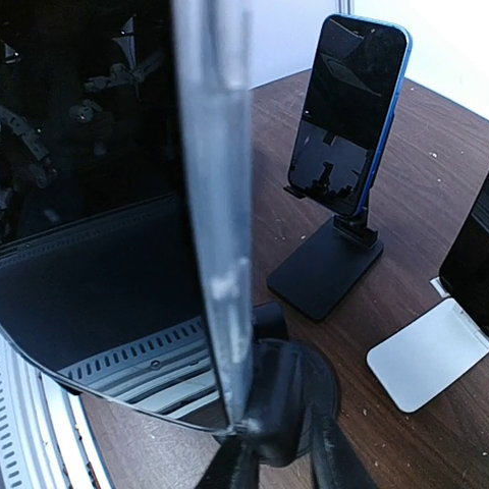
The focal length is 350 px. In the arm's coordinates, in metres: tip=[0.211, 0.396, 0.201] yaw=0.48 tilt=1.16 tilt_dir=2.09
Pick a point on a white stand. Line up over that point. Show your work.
White stand: pixel (418, 362)
Spot straight below the gripper: (284, 427)
Error right in the image ≈ 0.098 m
Error up in the image ≈ 0.083 m
Image right, in the arm's axes = (cos(yaw), sin(yaw)) = (cos(0.48), sin(0.48)) = (0.887, 0.462)
Image up, in the arm's axes = (-sin(yaw), cos(yaw)) = (-0.462, 0.887)
Move = error right * image right + error up * image up = 0.098 * (0.887, 0.462) + 0.083 * (-0.462, 0.887) = (0.049, 0.119) m
Goal = tip + move = (0.211, 0.396) + (0.049, 0.119) = (0.260, 0.515) m
Length of the move = sqrt(0.049^2 + 0.119^2) = 0.129 m
Lined up before moving (within 0.02 m)? 0.129 >= 0.02, so no
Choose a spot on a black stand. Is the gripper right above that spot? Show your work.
Black stand: pixel (316, 277)
Spot straight below the gripper: (284, 427)
Error right in the image ≈ 0.015 m
Error up in the image ≈ 0.179 m
Image right, in the arm's axes = (cos(yaw), sin(yaw)) = (cos(0.48), sin(0.48)) = (0.887, 0.462)
Image up, in the arm's axes = (-sin(yaw), cos(yaw)) = (-0.462, 0.887)
Move = error right * image right + error up * image up = 0.015 * (0.887, 0.462) + 0.179 * (-0.462, 0.887) = (-0.069, 0.166) m
Goal = tip + move = (0.211, 0.396) + (-0.069, 0.166) = (0.142, 0.562) m
Length of the move = sqrt((-0.069)^2 + 0.166^2) = 0.180 m
Lined up (within 0.02 m)? 0.180 >= 0.02, so no
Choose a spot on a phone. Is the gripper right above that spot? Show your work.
Phone: pixel (363, 55)
Spot straight below the gripper: (284, 427)
Error right in the image ≈ 0.062 m
Error up in the image ≈ 0.211 m
Image right, in the arm's axes = (cos(yaw), sin(yaw)) = (cos(0.48), sin(0.48)) = (0.887, 0.462)
Image up, in the arm's axes = (-sin(yaw), cos(yaw)) = (-0.462, 0.887)
Move = error right * image right + error up * image up = 0.062 * (0.887, 0.462) + 0.211 * (-0.462, 0.887) = (-0.042, 0.216) m
Goal = tip + move = (0.211, 0.396) + (-0.042, 0.216) = (0.169, 0.612) m
Length of the move = sqrt((-0.042)^2 + 0.216^2) = 0.220 m
Lined up (within 0.02 m)? 0.220 >= 0.02, so no
